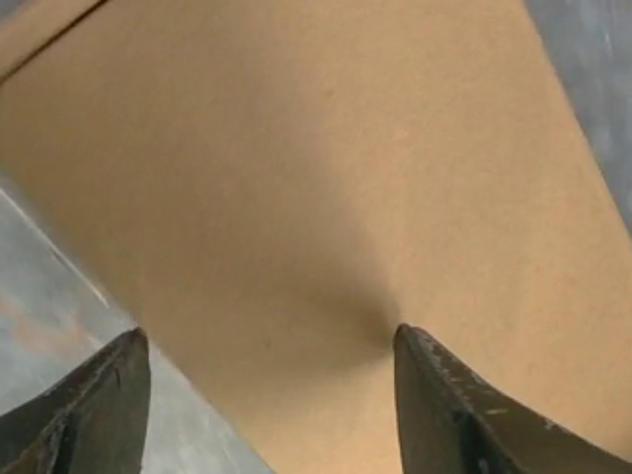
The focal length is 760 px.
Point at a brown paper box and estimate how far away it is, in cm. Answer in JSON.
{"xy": [288, 117], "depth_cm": 13.7}
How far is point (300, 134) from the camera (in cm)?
13.8
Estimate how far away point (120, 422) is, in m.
0.120
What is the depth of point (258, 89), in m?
0.134
